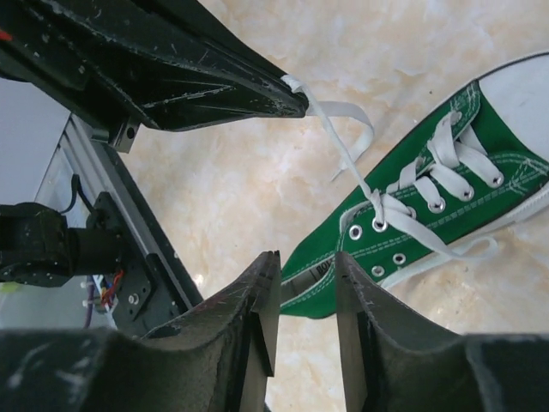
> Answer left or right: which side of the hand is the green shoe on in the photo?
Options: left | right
right
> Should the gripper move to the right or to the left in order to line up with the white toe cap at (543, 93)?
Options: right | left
right
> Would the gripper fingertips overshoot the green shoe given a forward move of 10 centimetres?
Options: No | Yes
Yes
